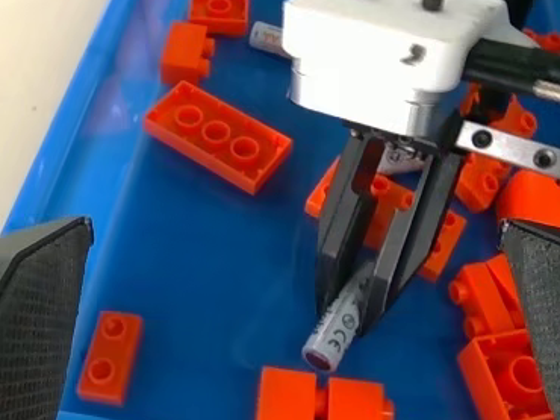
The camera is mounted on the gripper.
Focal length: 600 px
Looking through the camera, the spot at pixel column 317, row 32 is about 14.5 centimetres away.
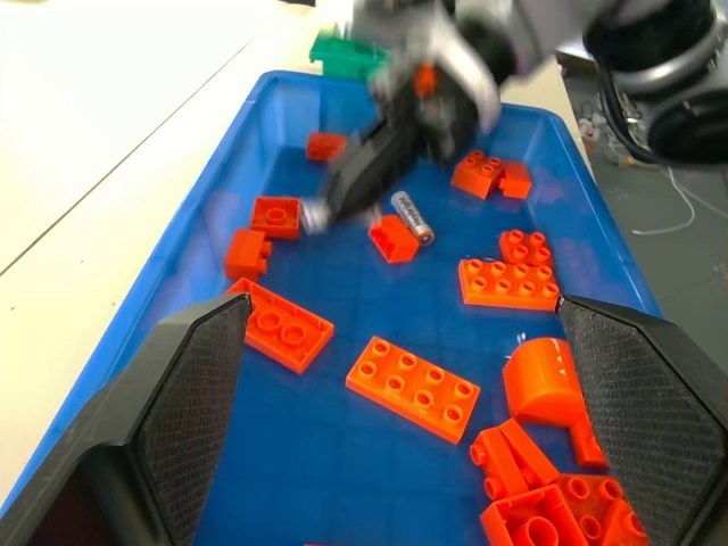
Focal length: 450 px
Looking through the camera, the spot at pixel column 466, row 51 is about 21.3 centimetres away.
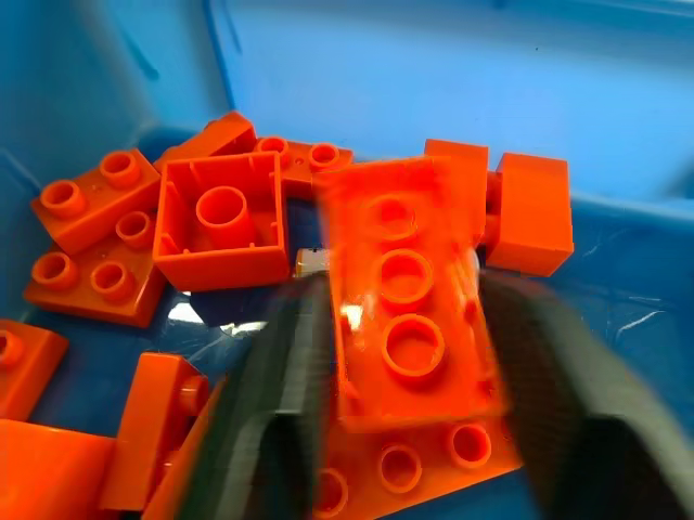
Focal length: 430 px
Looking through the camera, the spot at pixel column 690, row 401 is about 11.5 centimetres away.
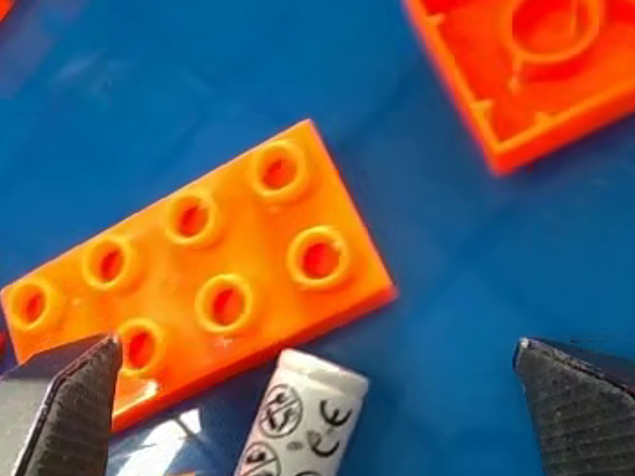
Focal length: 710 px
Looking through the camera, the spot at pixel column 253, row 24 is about 13.7 centimetres away.
